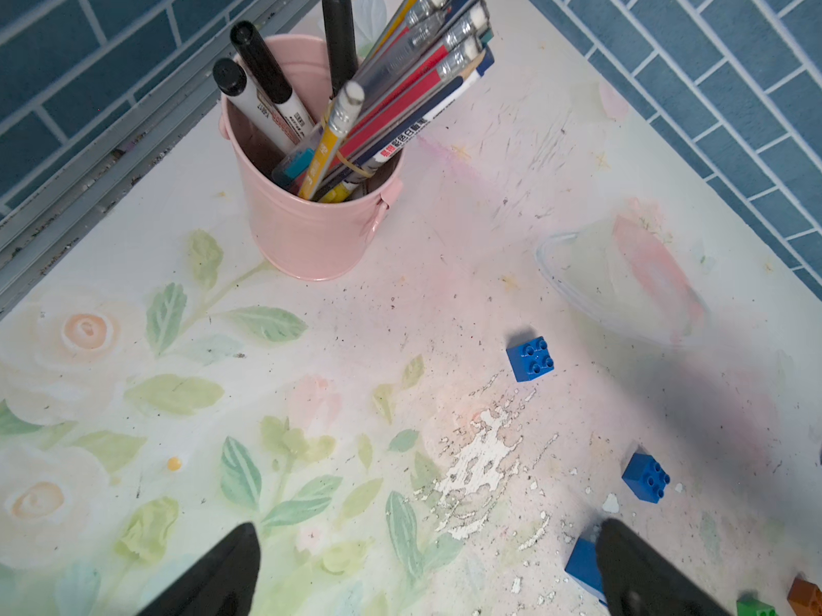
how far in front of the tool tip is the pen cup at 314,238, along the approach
15cm
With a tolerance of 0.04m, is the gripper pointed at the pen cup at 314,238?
no
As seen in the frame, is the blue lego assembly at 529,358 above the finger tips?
yes
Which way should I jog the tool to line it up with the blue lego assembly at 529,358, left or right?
right
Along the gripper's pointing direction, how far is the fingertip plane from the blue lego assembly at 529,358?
21cm
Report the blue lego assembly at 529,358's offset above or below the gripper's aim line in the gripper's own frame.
down 8cm
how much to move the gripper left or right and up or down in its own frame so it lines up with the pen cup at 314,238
left 7cm; up 4cm
